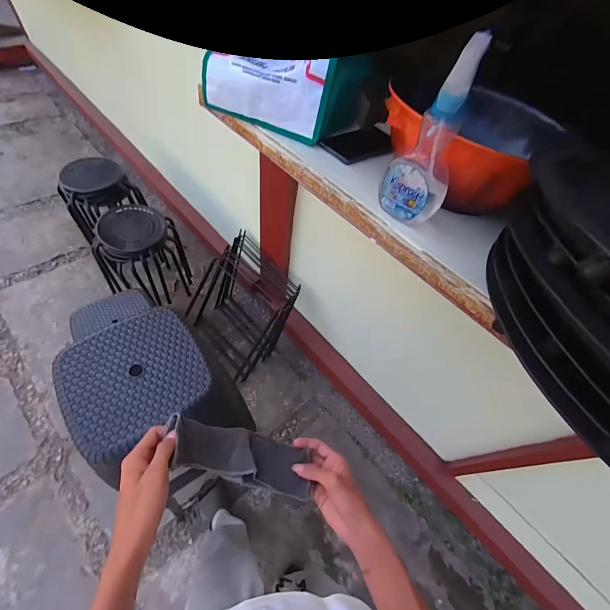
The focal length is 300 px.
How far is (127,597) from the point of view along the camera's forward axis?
296mm

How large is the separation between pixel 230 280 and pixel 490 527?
1.656 meters

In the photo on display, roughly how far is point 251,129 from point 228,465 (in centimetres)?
56.5

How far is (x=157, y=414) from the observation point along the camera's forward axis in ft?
1.845

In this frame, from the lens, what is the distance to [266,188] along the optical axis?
3.894ft

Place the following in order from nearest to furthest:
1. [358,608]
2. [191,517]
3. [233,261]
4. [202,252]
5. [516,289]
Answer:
[516,289] < [358,608] < [191,517] < [233,261] < [202,252]

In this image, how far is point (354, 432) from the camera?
1.496 meters

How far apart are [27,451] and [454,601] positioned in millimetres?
1876

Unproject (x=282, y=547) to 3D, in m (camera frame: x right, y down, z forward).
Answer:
(-0.093, 0.983, 1.200)

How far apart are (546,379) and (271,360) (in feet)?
4.594

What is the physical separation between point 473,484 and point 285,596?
1030 mm

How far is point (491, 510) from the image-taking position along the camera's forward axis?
116.8 centimetres

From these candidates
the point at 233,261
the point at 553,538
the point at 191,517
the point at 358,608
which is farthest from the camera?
the point at 233,261

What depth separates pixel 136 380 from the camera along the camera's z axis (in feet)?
1.937

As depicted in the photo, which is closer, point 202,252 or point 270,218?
point 270,218

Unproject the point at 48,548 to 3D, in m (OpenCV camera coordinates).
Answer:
(-0.971, 0.923, 1.124)

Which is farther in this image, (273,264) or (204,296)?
(204,296)

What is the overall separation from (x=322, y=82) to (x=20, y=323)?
1.966m

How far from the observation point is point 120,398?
0.569m

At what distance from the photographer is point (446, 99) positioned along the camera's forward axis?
1.032ft

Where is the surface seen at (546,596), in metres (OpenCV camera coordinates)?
(0.890, 1.075, 1.094)

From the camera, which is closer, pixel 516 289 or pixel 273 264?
pixel 516 289

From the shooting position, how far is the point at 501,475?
1.082 metres
